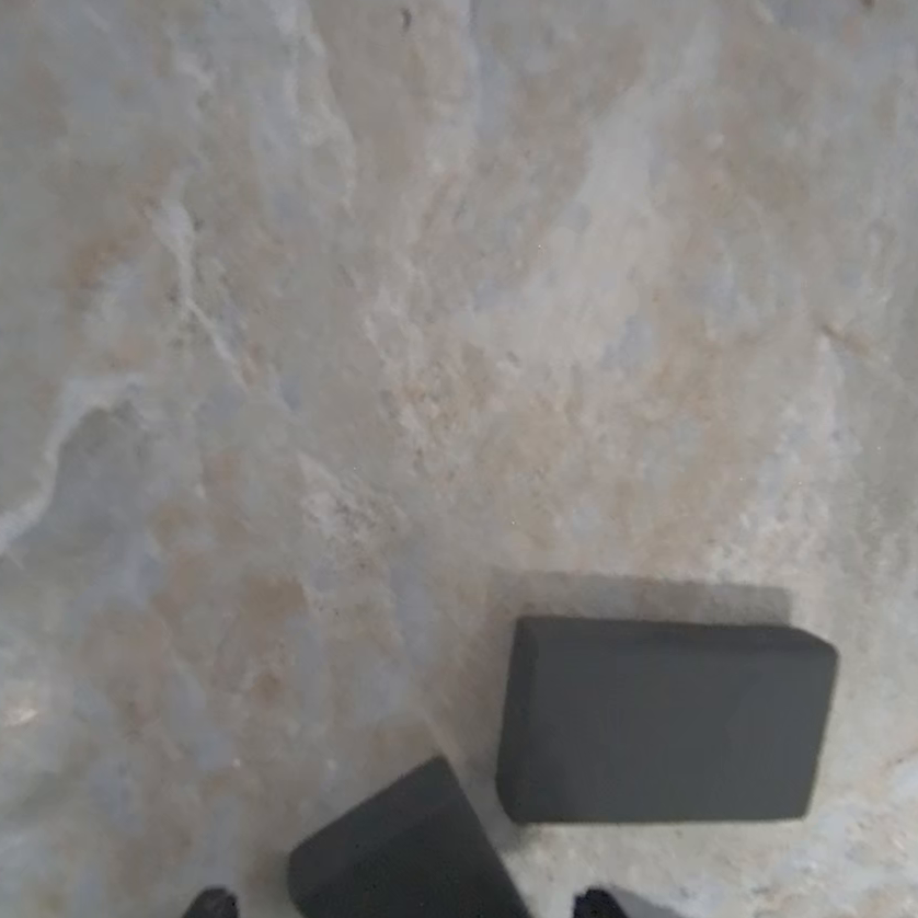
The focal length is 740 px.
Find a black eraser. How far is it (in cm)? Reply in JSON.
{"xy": [661, 720], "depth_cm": 9.7}
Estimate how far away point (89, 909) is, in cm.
9.6
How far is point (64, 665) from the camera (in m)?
0.090
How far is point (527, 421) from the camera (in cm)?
9.6
